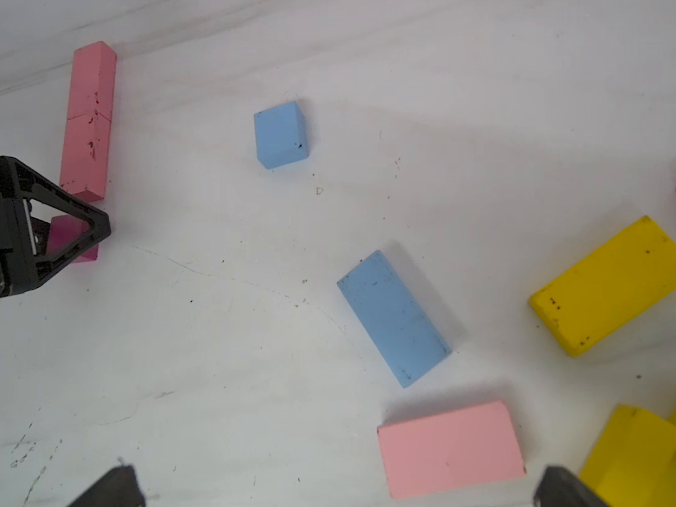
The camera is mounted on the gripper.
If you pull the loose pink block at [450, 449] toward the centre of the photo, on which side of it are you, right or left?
left

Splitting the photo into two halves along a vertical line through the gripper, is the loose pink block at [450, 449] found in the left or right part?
right

